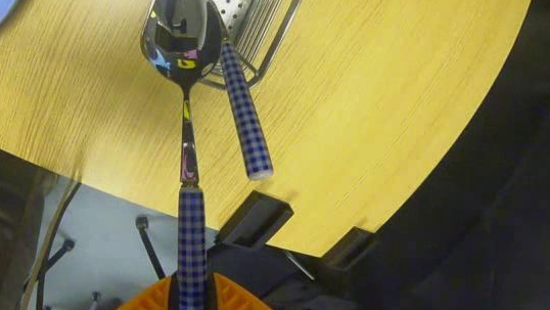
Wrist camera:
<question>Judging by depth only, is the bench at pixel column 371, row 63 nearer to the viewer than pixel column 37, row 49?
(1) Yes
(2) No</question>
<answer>(2)</answer>
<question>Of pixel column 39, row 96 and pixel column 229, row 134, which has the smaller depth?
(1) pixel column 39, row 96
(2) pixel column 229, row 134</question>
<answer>(1)</answer>
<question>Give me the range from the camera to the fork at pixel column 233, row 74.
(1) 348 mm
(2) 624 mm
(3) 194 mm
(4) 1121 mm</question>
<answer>(3)</answer>
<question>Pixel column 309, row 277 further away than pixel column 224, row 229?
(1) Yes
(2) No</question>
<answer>(1)</answer>
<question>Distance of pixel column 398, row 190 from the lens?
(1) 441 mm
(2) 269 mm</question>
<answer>(1)</answer>
